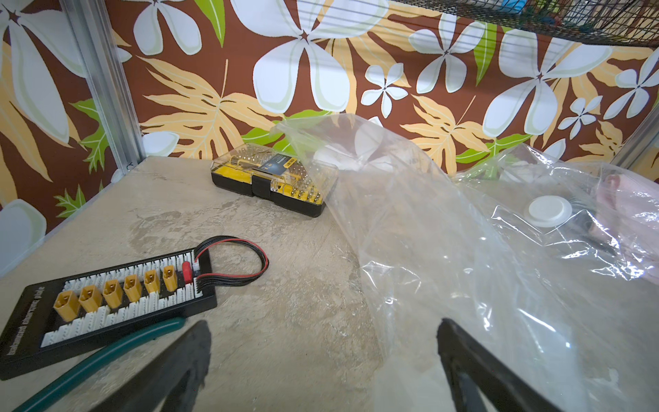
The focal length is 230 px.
Query: Is the separation between the black multi-port charging board at pixel (x=65, y=321) and the tool tip below 370 mm?
(A) No
(B) Yes
Result: (B) Yes
